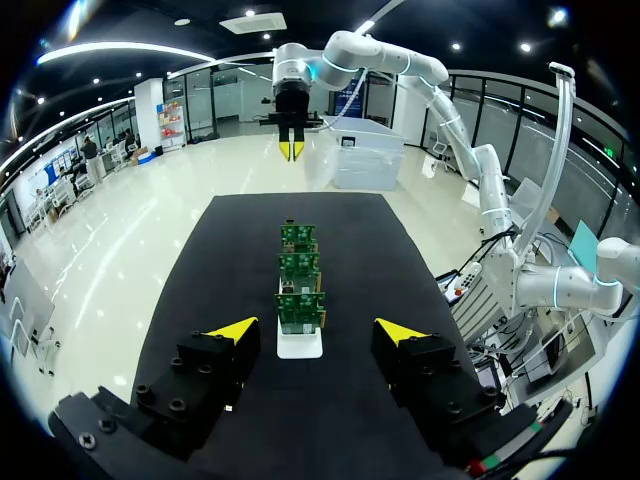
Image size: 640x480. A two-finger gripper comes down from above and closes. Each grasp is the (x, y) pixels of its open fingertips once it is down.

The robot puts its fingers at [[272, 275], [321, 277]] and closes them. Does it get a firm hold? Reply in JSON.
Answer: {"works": false, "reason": "misses"}

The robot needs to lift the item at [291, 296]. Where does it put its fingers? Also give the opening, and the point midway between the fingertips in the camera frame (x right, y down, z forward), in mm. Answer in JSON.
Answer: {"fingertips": [[271, 306], [327, 298]], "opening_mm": 80, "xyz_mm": [-31, 83, 283]}

